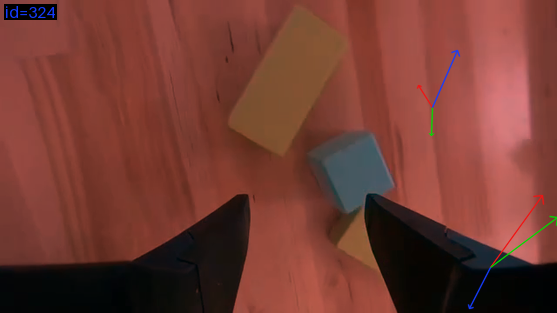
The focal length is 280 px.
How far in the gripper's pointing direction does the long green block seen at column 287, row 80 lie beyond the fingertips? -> 2.9 cm.
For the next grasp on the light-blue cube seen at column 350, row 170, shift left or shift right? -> Right.
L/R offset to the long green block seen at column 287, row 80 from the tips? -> 0.9 cm left.
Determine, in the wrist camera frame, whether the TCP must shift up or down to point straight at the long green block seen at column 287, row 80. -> Up.
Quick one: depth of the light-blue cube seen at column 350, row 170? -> 13.2 cm.
